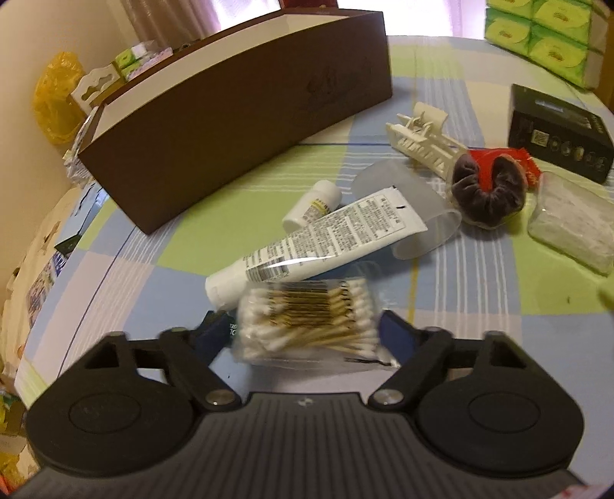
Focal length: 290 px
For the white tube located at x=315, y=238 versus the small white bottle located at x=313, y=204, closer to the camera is the white tube.
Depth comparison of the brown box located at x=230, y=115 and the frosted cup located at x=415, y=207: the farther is the brown box.
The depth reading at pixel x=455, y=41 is 43.2 centimetres.
